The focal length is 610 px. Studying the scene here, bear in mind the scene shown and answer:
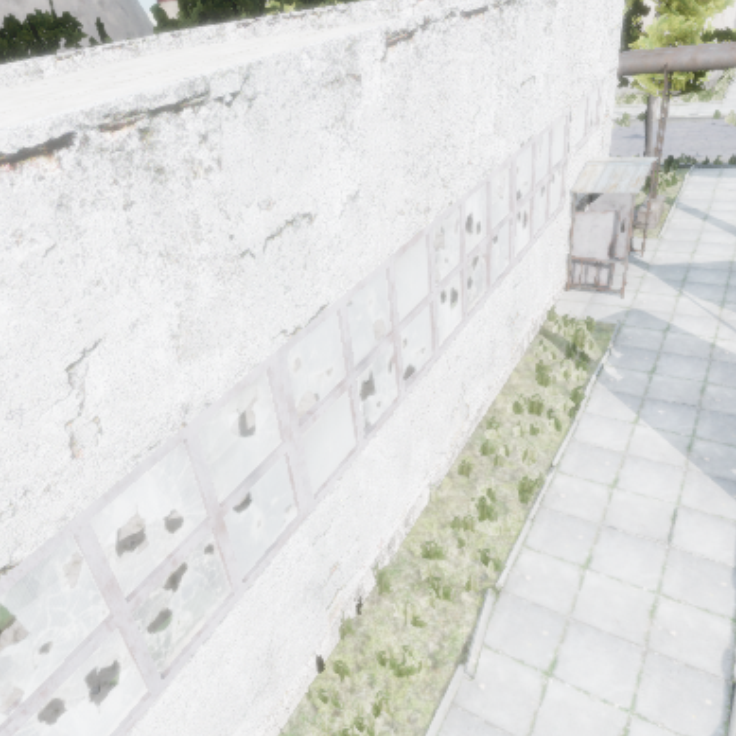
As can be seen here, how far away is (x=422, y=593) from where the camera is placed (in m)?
9.97

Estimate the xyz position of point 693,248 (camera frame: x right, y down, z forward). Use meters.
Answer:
(9.85, -3.72, 19.67)

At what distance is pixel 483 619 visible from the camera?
369 inches

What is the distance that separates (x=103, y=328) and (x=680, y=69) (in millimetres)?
19940

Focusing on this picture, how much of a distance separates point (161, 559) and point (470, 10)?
866 cm

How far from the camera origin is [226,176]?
17.4ft

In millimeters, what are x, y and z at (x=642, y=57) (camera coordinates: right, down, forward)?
(8158, -9404, 18934)

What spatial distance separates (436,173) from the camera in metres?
9.13

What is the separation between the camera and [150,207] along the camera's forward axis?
4628mm

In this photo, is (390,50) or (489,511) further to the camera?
(489,511)

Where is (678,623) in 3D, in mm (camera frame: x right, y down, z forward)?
(4344, 3605, 9302)

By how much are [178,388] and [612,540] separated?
26.9ft

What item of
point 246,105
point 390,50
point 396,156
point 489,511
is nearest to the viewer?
point 246,105

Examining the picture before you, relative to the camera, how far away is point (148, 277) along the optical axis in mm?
4753

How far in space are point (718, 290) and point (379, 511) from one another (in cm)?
1268

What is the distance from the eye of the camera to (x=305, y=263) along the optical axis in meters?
6.65

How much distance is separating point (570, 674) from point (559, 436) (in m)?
5.11

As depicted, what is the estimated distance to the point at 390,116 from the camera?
7.64 metres

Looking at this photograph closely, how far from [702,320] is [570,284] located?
3.40m

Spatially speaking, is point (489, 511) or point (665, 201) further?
point (665, 201)

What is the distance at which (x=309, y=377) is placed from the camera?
50.5ft

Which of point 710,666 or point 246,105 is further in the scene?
point 710,666

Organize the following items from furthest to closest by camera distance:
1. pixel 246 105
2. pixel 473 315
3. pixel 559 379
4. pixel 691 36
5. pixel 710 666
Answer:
pixel 691 36
pixel 559 379
pixel 473 315
pixel 710 666
pixel 246 105
